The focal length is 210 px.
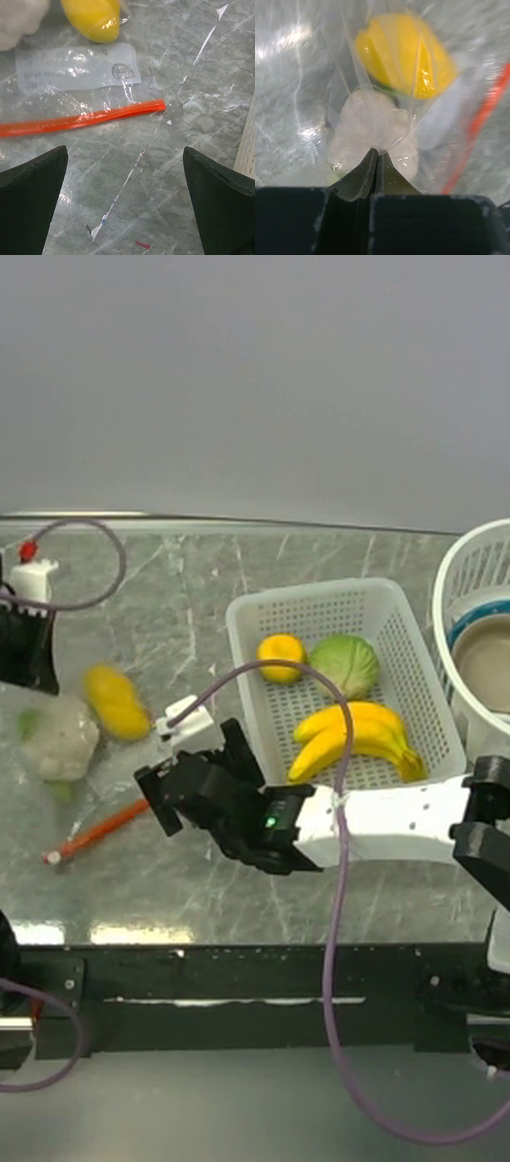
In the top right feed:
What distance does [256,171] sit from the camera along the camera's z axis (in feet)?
0.818

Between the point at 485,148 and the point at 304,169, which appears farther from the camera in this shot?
the point at 485,148

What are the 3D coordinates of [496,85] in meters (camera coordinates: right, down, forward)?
(0.156, -0.057, 0.279)

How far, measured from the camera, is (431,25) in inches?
9.01

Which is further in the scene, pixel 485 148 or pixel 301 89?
pixel 485 148

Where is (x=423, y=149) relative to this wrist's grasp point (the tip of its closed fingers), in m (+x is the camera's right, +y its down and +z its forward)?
(0.060, 0.013, 0.145)

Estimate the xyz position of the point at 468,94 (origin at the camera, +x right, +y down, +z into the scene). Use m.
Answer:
(0.115, -0.044, 0.275)

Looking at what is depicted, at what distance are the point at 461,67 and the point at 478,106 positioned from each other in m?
0.066

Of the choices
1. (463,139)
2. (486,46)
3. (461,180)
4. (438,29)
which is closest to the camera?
(438,29)

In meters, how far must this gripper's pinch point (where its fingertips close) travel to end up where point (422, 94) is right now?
0.105

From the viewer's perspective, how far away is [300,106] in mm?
231

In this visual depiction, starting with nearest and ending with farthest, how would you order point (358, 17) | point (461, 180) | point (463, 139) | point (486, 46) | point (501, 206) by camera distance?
point (358, 17), point (486, 46), point (463, 139), point (461, 180), point (501, 206)

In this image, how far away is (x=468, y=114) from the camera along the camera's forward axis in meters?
0.287

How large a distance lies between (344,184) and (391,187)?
1.9cm

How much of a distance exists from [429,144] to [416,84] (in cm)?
10.4

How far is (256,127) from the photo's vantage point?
230 mm

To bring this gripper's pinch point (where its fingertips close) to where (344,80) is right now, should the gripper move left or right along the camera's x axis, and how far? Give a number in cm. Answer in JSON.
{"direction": "left", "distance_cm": 4.1}

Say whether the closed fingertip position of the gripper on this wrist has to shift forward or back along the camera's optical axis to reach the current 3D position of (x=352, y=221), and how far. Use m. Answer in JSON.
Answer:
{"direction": "back", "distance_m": 0.098}

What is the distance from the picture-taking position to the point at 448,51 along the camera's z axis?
0.245 metres

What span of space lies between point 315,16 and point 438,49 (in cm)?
12.8

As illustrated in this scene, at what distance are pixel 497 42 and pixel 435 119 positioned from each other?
0.398 ft

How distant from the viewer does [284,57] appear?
209 millimetres

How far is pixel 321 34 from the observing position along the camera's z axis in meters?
0.209

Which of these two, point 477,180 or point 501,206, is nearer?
point 477,180

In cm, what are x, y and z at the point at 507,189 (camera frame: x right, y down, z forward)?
(23.0, 11.5, 37.3)

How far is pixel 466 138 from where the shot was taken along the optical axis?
304 millimetres

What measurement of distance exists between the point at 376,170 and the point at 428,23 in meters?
0.191
